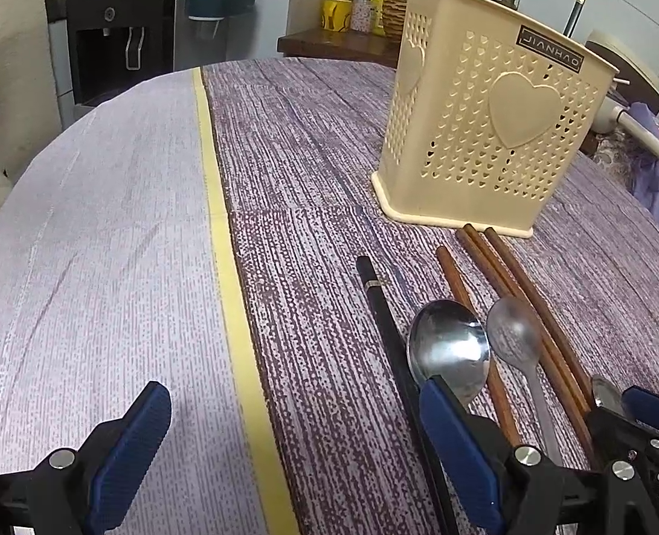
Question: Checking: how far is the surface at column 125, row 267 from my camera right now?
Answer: Roughly 174 millimeters from the viewpoint.

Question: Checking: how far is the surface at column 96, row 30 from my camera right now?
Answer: Roughly 601 millimeters from the viewpoint.

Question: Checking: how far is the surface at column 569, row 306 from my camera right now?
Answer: Roughly 218 millimeters from the viewpoint.

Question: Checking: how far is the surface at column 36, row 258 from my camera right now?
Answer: Roughly 165 millimeters from the viewpoint.

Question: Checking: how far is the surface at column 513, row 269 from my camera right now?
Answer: Roughly 229 millimeters from the viewpoint.

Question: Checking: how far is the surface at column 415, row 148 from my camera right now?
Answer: Roughly 211 millimeters from the viewpoint.

